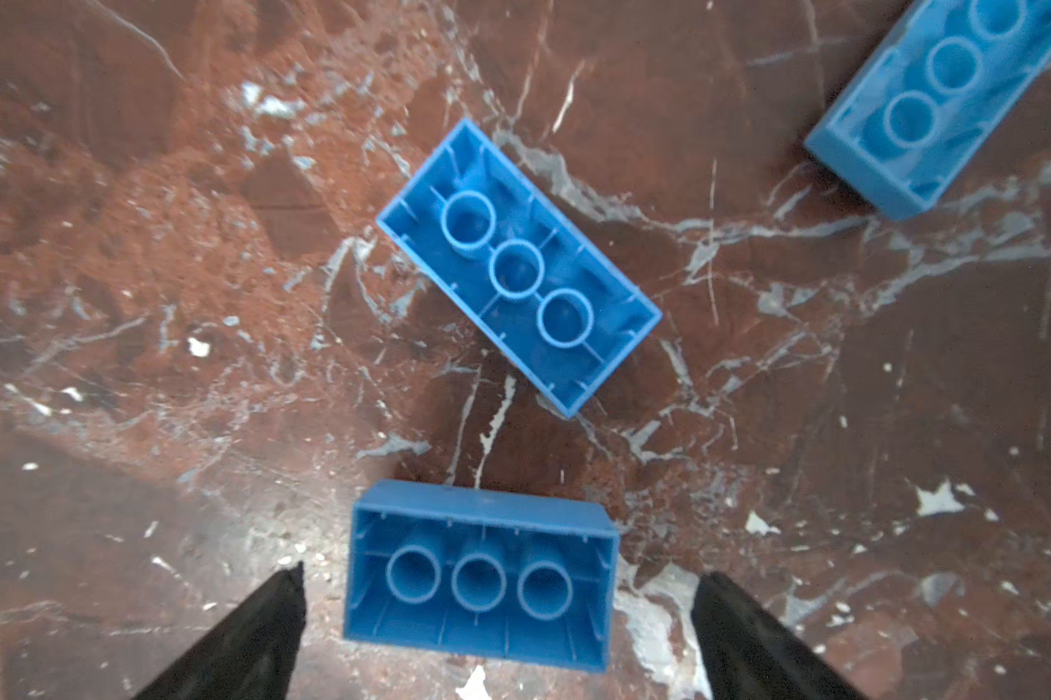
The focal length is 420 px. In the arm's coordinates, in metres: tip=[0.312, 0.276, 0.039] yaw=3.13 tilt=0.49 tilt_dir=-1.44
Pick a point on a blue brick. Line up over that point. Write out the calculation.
Blue brick: at (478, 572)
Going straight down, the gripper lands at: (491, 571)
Offset right in the image: about -0.004 m
Offset up in the image: about -0.003 m
Image right, in the arm's axes = (cos(yaw), sin(yaw)) = (cos(3.13), sin(3.13)) = (-1.000, 0.012)
Image up, in the arm's axes = (-sin(yaw), cos(yaw)) = (-0.012, -1.000)
Move = offset right * image right + offset up * image up = -0.004 * (-1.000, 0.012) + (-0.003) * (-0.012, -1.000) = (0.004, 0.003) m
Target = tip + move = (0.312, 0.276) + (0.004, 0.003) = (0.316, 0.279) m
Distance to move = sqrt(0.004^2 + 0.003^2) = 0.005 m
Lined up before moving (within 0.02 m)? 0.005 < 0.02, so yes
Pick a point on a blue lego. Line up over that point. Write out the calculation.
Blue lego: at (506, 255)
Going straight down, the gripper lands at: (491, 571)
Offset right in the image: about 0.003 m
Offset up in the image: about 0.073 m
Image right, in the arm's axes = (cos(yaw), sin(yaw)) = (cos(3.13), sin(3.13)) = (-1.000, 0.012)
Image up, in the arm's axes = (-sin(yaw), cos(yaw)) = (-0.012, -1.000)
Move = offset right * image right + offset up * image up = 0.003 * (-1.000, 0.012) + 0.073 * (-0.012, -1.000) = (-0.004, -0.073) m
Target = tip + move = (0.312, 0.276) + (-0.004, -0.073) = (0.308, 0.203) m
Distance to move = sqrt((-0.004)^2 + (-0.073)^2) = 0.073 m
Lined up before moving (within 0.02 m)? 0.073 >= 0.02, so no
